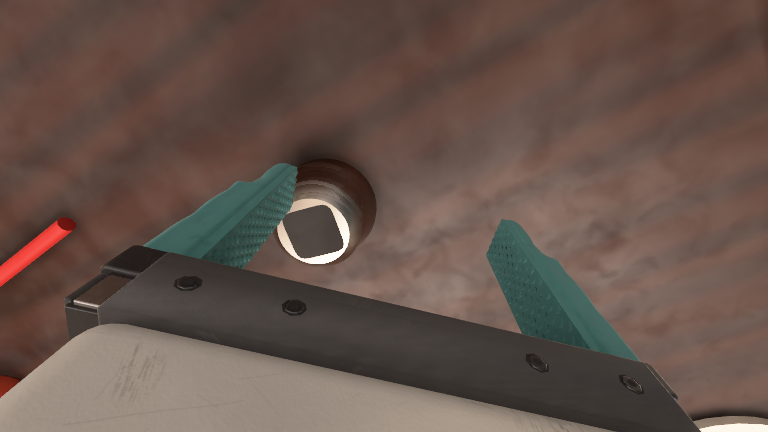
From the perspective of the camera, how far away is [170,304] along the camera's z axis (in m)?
0.06

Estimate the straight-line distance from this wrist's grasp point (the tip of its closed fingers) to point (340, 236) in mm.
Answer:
42

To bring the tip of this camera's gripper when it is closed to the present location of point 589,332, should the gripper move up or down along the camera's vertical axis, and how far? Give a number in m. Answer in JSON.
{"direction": "down", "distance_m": 0.037}

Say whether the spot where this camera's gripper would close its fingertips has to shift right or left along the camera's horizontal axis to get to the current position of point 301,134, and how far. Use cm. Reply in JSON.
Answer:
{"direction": "left", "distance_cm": 6.1}

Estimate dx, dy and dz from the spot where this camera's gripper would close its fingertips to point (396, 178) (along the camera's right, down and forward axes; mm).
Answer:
(2, -24, 51)

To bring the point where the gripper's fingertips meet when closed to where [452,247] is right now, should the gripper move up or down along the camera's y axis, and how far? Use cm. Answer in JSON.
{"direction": "down", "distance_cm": 2.5}

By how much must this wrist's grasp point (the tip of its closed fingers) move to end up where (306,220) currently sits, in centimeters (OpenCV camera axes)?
(-5.3, 0.4, 1.9)

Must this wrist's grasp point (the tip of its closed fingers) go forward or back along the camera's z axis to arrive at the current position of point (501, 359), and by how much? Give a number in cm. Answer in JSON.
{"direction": "back", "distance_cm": 11.7}

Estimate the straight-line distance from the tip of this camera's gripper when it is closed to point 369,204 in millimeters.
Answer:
48

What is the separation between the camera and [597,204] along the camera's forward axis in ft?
0.77

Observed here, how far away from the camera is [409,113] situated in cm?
21.9

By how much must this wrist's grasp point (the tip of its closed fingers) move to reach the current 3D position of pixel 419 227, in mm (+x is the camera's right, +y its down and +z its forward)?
(20, 10, 64)

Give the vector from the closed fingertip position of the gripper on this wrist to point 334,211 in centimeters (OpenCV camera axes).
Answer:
(-3.5, -0.1, 1.5)

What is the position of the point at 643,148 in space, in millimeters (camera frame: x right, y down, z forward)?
(166, -43, 219)

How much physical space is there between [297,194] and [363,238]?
62 mm

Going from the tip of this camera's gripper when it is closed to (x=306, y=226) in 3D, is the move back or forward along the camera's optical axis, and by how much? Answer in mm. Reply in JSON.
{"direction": "forward", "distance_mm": 20}

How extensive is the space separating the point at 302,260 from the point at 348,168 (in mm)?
67

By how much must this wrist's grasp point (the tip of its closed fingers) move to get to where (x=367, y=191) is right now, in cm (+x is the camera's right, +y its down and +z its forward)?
(-1.7, -1.5, 4.4)

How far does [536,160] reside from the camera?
0.742 ft
